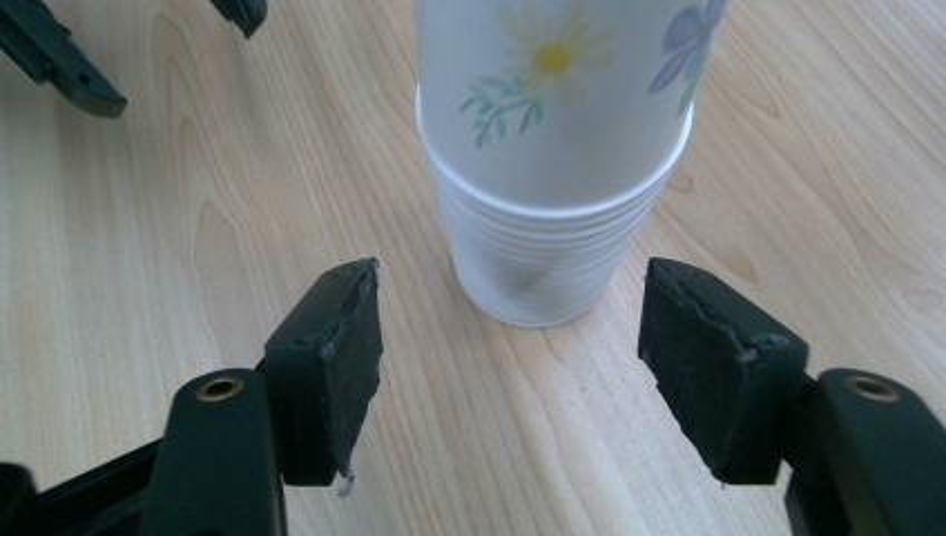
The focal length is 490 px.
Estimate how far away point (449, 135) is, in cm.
11.4
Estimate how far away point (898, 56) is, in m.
0.251
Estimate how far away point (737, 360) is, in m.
0.069
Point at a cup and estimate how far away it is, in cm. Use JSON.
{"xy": [556, 88], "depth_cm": 8.9}
